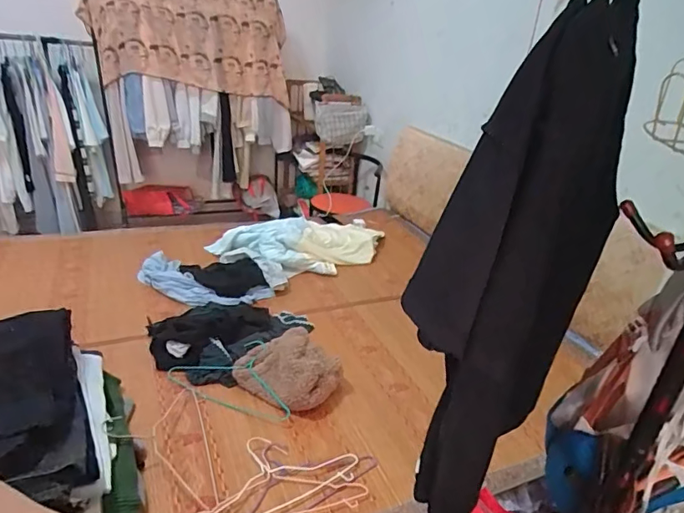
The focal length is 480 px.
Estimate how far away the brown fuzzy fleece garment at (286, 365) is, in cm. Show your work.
Edges: (257, 346), (320, 407)
Actual size ≈ 25.1 cm
Size in the image = √((320 - 257)² + (407 - 346)²) = 88 px
Depth = focal length · actual size / size in the image = 480 · 25.1 / 88 = 136.9 cm
